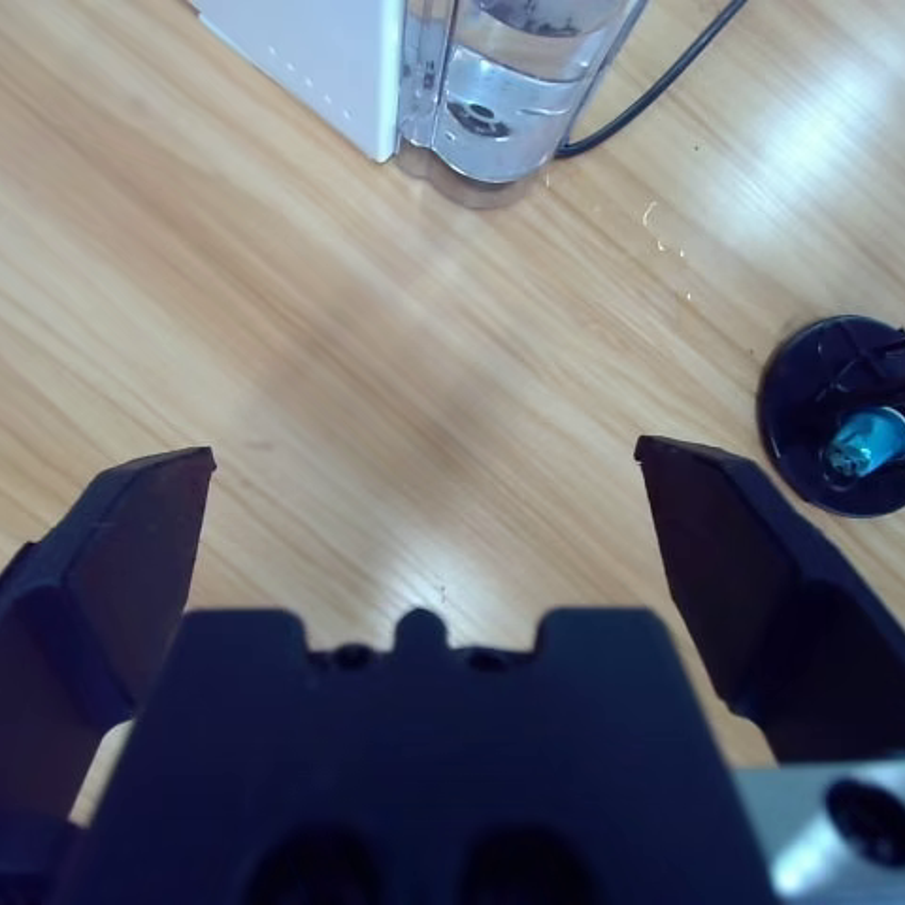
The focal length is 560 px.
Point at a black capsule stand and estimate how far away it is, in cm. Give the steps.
Location: (849, 362)
Edge pixels: (880, 321), (889, 511)
Size in pixels = sqrt((889 - 880)**2 + (511 - 321)**2) = 190 px
Actual size ~ 10.5 cm
Distance from the camera = focal length * actual size / size in pixels = 560 * 10.5 / 190 = 30.9 cm
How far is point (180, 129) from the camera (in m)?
0.287
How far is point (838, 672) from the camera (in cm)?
7.0
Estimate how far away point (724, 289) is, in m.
0.308
